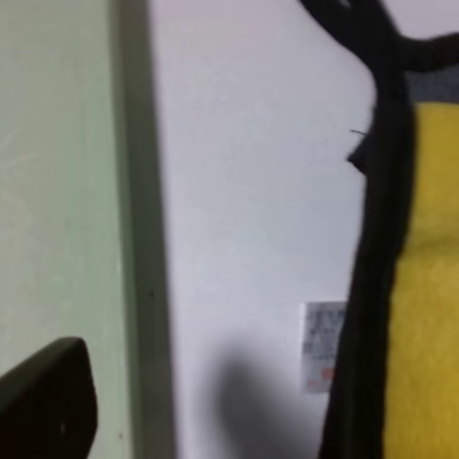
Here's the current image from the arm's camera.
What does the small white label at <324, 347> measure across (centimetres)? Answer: Roughly 1.0 cm.
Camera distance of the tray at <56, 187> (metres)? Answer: I'd say 0.191 m.
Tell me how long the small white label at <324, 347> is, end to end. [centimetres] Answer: 2.6 cm.
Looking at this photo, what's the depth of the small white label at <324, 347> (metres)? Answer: 0.175 m, roughly.
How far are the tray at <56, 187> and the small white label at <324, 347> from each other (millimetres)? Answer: ~99 mm
